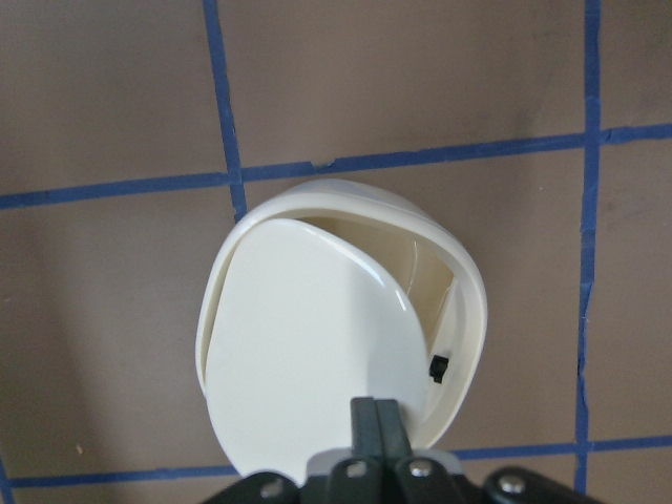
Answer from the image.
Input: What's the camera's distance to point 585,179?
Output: 332 millimetres
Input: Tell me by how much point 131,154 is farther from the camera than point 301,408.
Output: 139 millimetres
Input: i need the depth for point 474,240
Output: 344 millimetres
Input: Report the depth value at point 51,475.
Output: 405 millimetres
